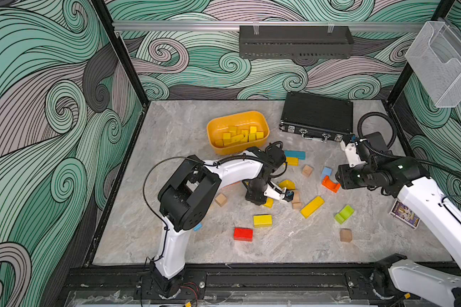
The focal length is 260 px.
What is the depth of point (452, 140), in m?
0.91
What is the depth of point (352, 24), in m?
0.97
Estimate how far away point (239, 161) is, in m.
0.62
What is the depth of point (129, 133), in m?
1.14
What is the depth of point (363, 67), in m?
1.14
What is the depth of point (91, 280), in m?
0.76
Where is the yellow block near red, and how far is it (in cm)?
(258, 221), 84.8 cm
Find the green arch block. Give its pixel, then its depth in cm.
(343, 215), 86.7 cm
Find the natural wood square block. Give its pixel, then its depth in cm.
(307, 170), 97.3 cm
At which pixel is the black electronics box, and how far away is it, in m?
(300, 110), 1.153 m
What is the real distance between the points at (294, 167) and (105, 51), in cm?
83.7
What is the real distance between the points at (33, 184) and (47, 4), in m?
0.48
